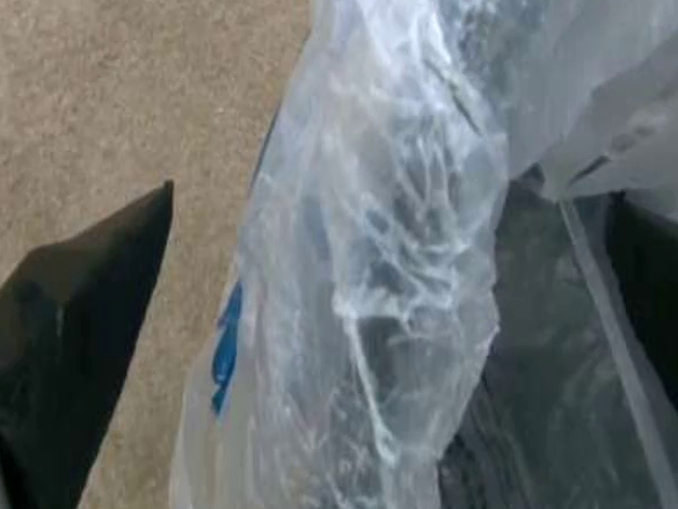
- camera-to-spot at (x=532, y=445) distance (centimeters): 31.7
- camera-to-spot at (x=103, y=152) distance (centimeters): 33.6
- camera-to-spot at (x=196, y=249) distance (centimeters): 33.2
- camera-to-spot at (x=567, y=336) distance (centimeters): 31.1
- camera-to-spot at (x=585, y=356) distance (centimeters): 31.1
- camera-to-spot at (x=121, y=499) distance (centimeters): 32.3
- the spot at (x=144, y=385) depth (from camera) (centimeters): 32.4
